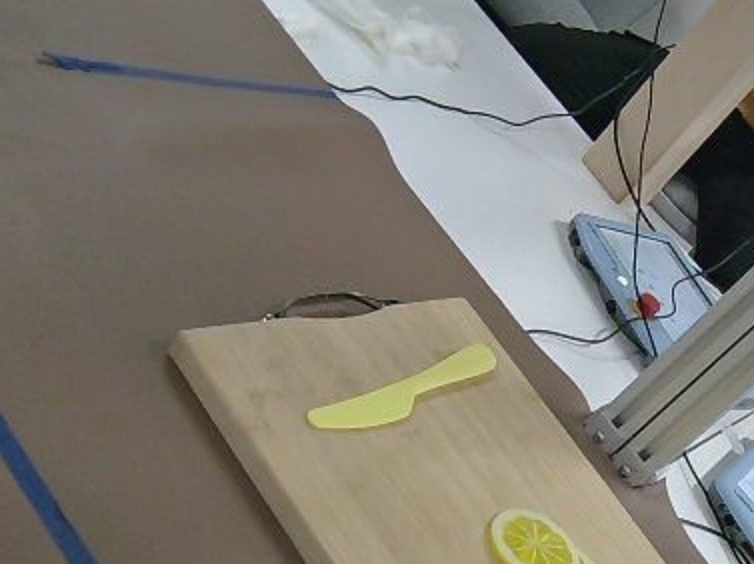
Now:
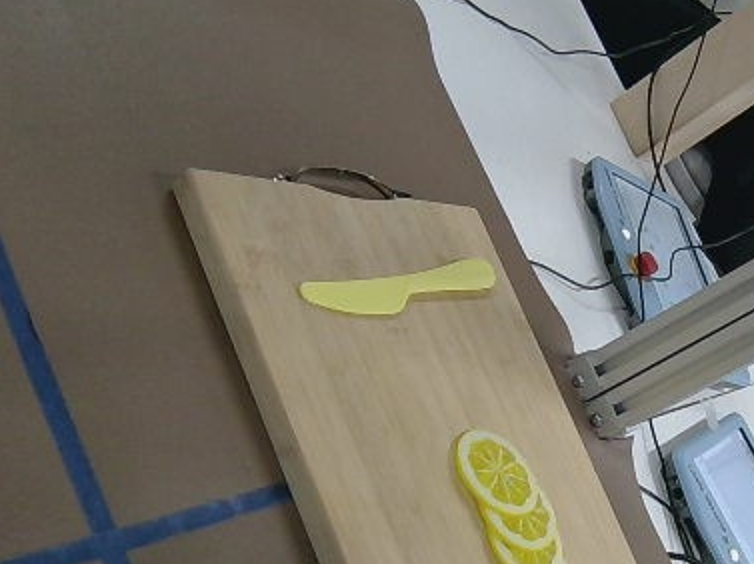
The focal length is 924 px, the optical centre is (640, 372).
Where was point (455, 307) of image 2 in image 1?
[461, 396]
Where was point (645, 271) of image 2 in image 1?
[648, 311]
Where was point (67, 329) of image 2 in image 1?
[95, 509]
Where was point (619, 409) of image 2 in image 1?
[644, 455]
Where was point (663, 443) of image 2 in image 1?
[702, 475]
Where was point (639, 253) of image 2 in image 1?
[638, 295]
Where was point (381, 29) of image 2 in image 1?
[338, 150]
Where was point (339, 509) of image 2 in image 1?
out of view
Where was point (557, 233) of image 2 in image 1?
[554, 296]
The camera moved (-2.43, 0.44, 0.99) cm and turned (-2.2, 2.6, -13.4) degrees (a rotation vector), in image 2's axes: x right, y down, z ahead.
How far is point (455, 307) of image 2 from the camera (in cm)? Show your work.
Same point in image 1: (461, 396)
Lens distortion: small
With the camera's turn undone = (461, 396) rotated by (2.2, -2.6, 13.4) degrees = (421, 313)
Parallax in x = 421 − 455 = -34 px
Pixels from centre = 421 − 640 = -219 px
Depth = (focal length × move right − pixels from centre × move ahead) / parallax = (924 × (-2.43) − (-219) × 0.99) / (-34) = (-2245.32 − (-216.81)) / (-34) = -2028.51 / (-34) = 59.7 cm
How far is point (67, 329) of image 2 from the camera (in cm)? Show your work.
Same point in image 1: (95, 509)
Lens distortion: small
With the camera's turn undone = (95, 509) rotated by (2.2, -2.6, 13.4) degrees = (25, 339)
Parallax in x = 25 − 67 = -42 px
Pixels from centre = 25 − 640 = -615 px
Depth = (focal length × move right − pixels from centre × move ahead) / parallax = (924 × (-2.43) − (-615) × 0.99) / (-42) = (-2245.32 − (-608.85)) / (-42) = -1636.47 / (-42) = 39.0 cm
